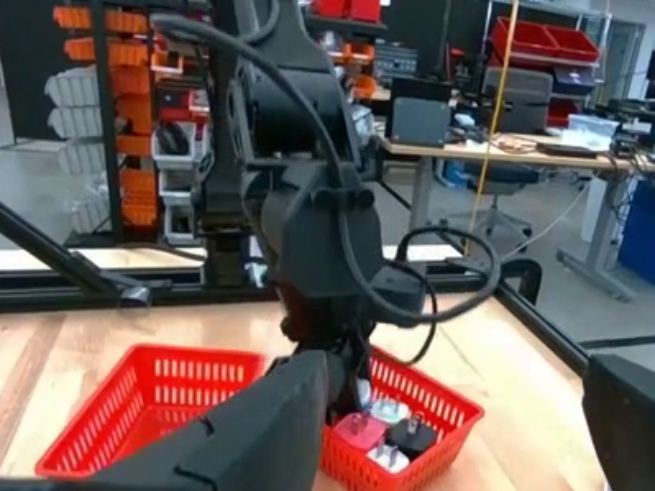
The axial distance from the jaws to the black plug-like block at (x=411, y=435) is 0.25 meters.
